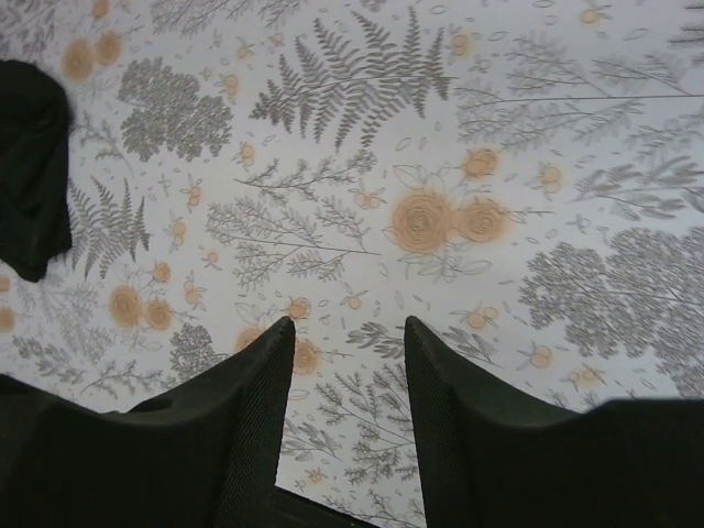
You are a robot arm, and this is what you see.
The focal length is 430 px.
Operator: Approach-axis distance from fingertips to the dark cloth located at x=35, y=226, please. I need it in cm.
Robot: 22.1 centimetres
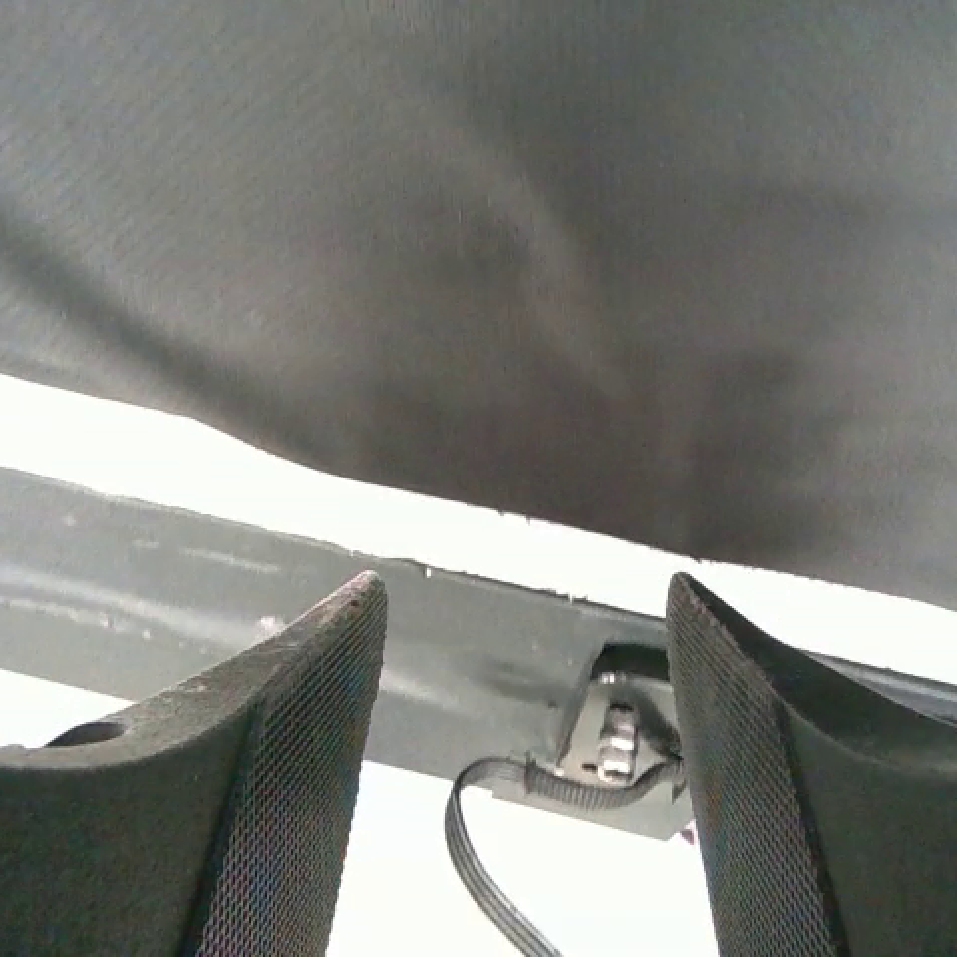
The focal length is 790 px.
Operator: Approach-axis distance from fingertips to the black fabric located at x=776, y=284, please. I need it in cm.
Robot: 1.1 centimetres
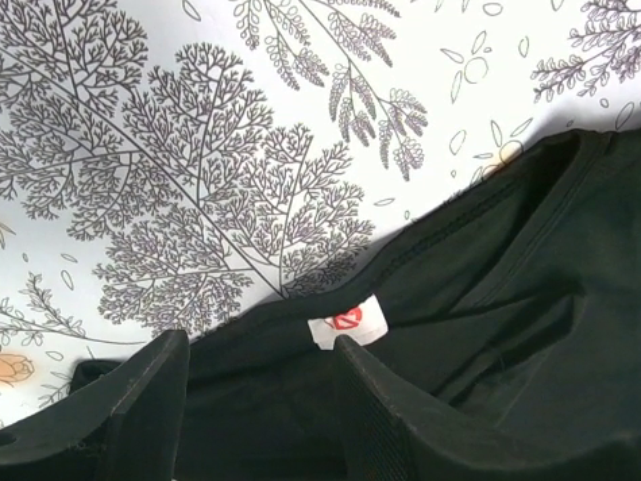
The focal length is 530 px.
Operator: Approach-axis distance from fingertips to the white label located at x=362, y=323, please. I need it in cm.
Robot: 4.5 centimetres
